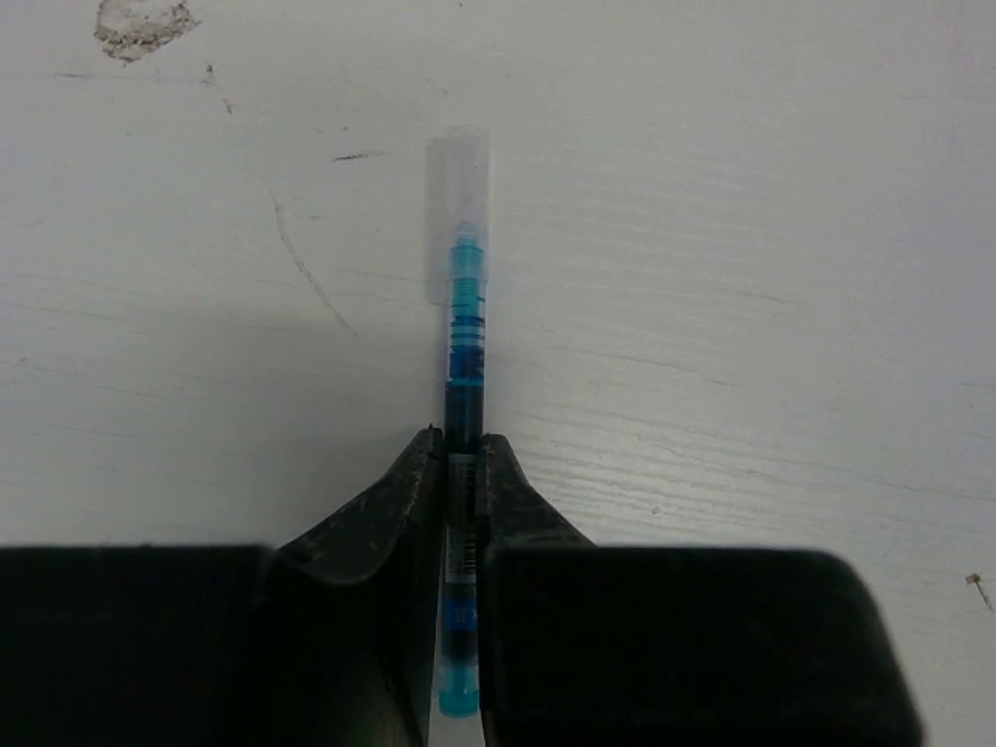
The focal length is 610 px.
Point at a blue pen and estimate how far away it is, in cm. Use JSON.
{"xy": [464, 148], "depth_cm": 16.1}
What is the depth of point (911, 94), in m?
0.168
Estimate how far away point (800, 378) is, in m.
0.157
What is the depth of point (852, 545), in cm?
15.2
